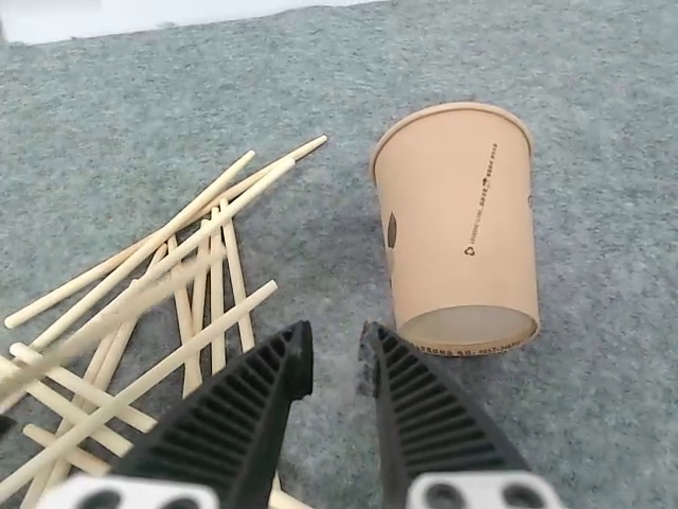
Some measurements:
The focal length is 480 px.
Guess how far the paper cup at 461,212 is from the lens.
Options: 50.7 cm | 29.8 cm | 17.5 cm
17.5 cm
is the surface at 242,121 more distant from the lens than the surface at 225,273
Options: No | Yes
Yes
Compare the depth of the surface at 321,220 and the surface at 599,373; which is closer to the camera?
Options: the surface at 599,373 | the surface at 321,220
the surface at 599,373
How far back from the surface at 95,214 is the surface at 199,116 along the optical axis?
Options: 4.5 cm | 8.6 cm
4.5 cm
Work out how far the surface at 28,418 is from the camera's viewpoint.
Options: 4.5 cm | 9.5 cm | 20.1 cm | 42.1 cm
20.1 cm
Checking: how far is the surface at 225,273 from the surface at 321,220?
Options: 5.7 cm | 3.2 cm
5.7 cm
